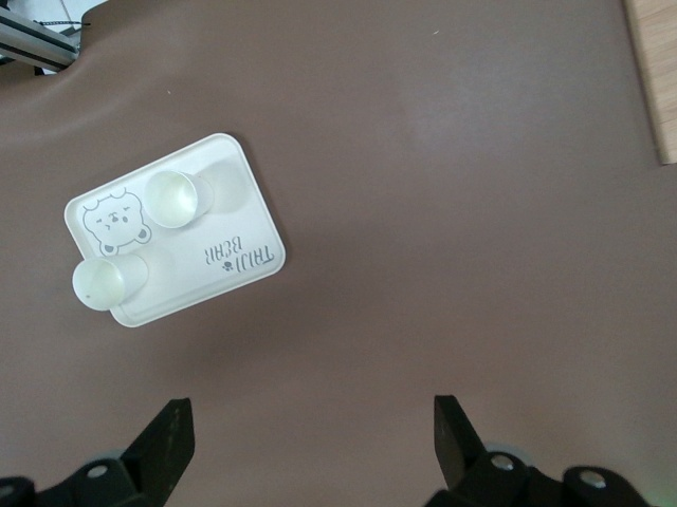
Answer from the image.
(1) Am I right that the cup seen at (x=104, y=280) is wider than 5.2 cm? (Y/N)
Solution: Y
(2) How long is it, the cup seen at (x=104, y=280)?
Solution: I'd put the cup seen at (x=104, y=280) at 10.1 cm.
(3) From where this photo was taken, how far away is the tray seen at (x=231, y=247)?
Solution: Somewhere near 62.9 cm.
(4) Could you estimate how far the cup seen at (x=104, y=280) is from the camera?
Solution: The depth is 56.9 cm.
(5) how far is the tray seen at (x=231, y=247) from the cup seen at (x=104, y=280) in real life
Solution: Around 18.0 cm.
